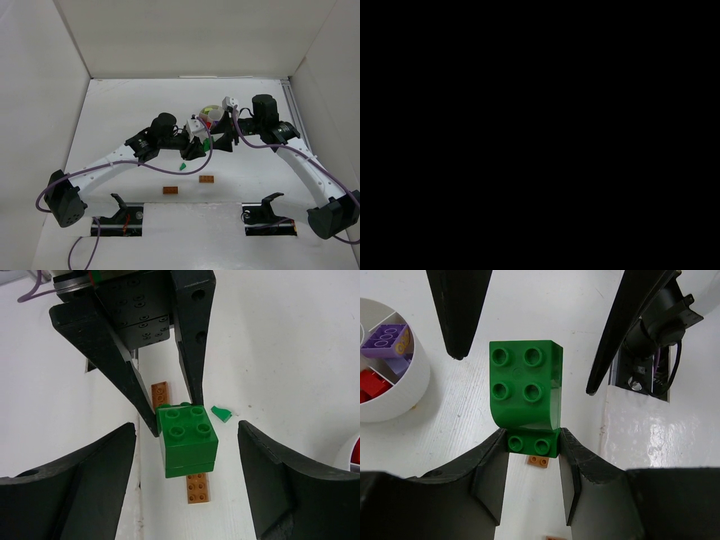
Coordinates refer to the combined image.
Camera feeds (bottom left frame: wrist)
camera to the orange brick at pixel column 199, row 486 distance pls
0.376 metres

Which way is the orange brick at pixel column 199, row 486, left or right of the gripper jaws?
Right

